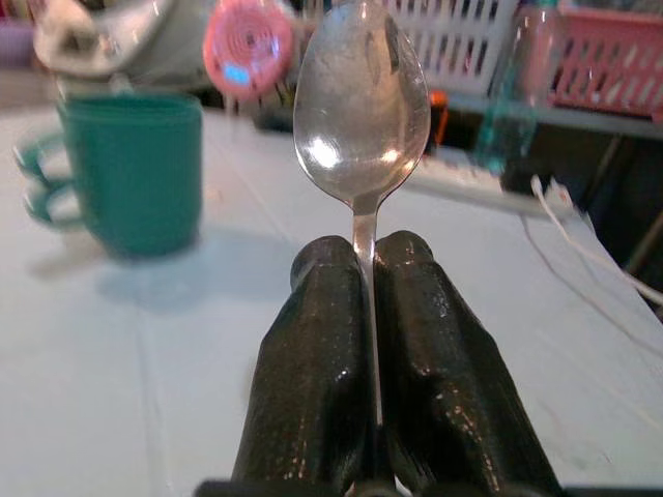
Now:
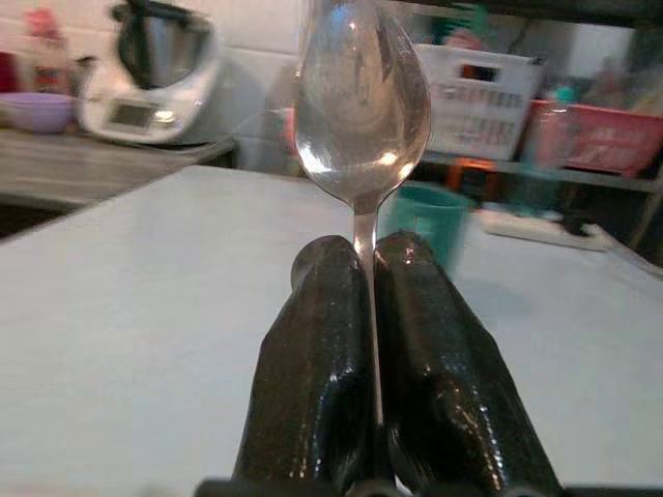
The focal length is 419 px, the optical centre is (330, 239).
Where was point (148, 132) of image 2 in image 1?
[93, 63]
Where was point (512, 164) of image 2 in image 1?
[483, 100]
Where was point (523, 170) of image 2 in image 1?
[493, 107]
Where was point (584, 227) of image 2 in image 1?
[530, 183]
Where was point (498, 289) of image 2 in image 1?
[286, 258]
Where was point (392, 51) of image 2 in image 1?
moved
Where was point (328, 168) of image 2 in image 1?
moved
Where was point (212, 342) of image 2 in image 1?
out of view
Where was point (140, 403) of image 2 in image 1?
out of view
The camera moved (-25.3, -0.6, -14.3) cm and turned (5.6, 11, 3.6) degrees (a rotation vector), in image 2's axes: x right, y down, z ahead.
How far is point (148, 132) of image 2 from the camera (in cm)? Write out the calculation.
In image 1: (93, 63)
Lens distortion: small
Without the rotation = (93, 63) rotated by (-5.6, -11, -3.6) degrees = (-27, 107)
Disparity in x = -27 - 148 = -175 px
Pixels from centre = -27 - 330 = -357 px
Depth = (focal length * move right - pixels from centre * move ahead) / disparity = (419 * (-25.3) - (-357) * (-14.3)) / (-175) = (-10600.7 - 5105.1) / (-175) = -15705.8 / (-175) = 89.7 cm
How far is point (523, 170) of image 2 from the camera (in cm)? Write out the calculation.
In image 1: (493, 107)
Lens distortion: small
Without the rotation = (493, 107) rotated by (-5.6, -11, -3.6) degrees = (396, 150)
Disparity in x = 396 - 523 = -127 px
Pixels from centre = 396 - 330 = 66 px
Depth = (focal length * move right - pixels from centre * move ahead) / disparity = (419 * (-25.3) - 66 * (-14.3)) / (-127) = (-10600.7 - (-943.8)) / (-127) = -9656.9 / (-127) = 76.0 cm
